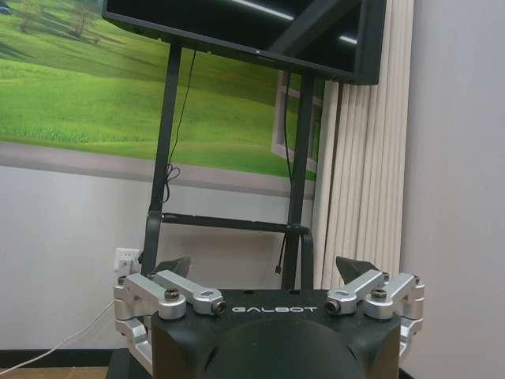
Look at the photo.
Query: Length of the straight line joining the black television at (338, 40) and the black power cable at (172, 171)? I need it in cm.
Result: Roughly 78 cm
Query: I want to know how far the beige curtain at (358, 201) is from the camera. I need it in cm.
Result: Roughly 122 cm
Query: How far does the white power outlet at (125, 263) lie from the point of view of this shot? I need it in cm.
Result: Roughly 113 cm
